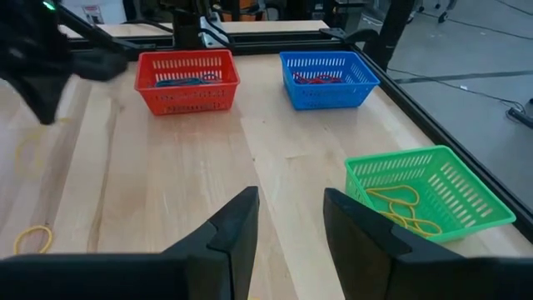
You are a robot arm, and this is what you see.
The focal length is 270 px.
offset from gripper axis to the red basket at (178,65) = Left by 16.7 centimeters, up by 3.1 centimeters
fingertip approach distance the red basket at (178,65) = 39.9 centimeters
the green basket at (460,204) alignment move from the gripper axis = Right by 22.8 centimeters, down by 12.2 centimeters
